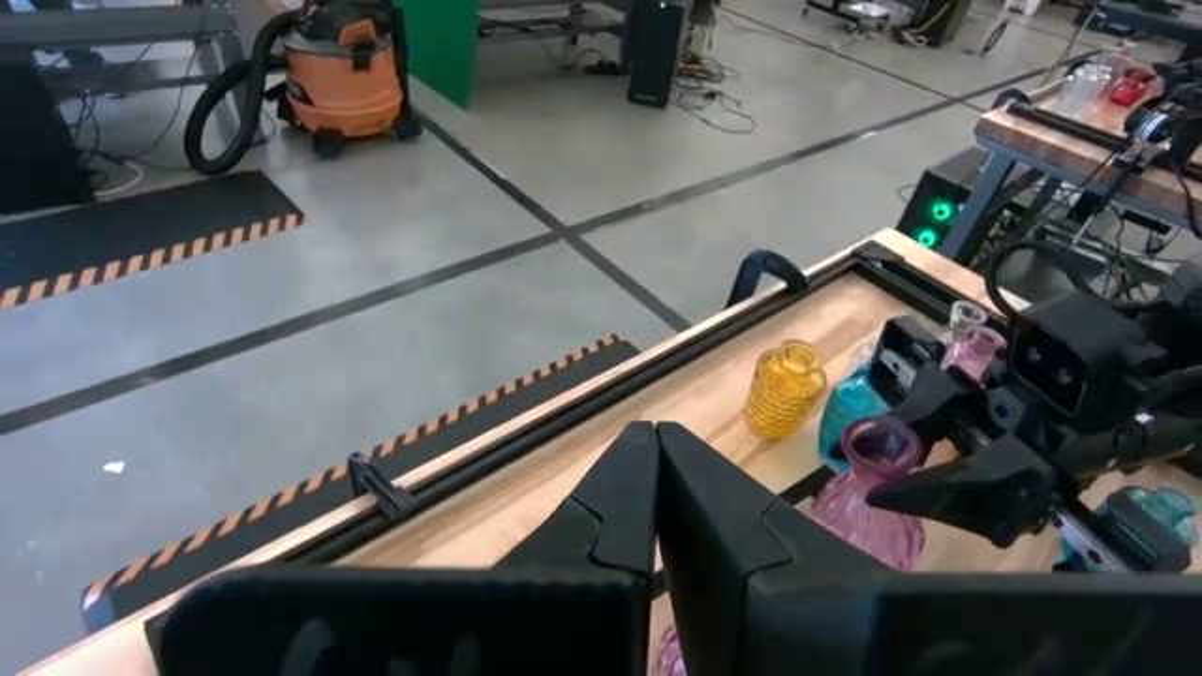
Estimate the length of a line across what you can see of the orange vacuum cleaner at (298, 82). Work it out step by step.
Physical span ≈ 86.8 cm
Edges: (199, 98), (405, 65)
Span in the image = √((405 - 199)² + (98 - 65)²) = 209 px
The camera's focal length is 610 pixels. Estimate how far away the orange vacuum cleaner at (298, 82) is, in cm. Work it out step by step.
Depth = focal length × physical span / span in the image = 610 × 86.8 / 209 = 253.3 cm
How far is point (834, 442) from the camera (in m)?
0.62
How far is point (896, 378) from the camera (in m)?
0.39
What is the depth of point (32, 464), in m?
1.45
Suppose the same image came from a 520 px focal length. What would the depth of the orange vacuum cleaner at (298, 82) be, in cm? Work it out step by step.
Depth = focal length × physical span / span in the image = 520 × 86.8 / 209 = 216.0 cm
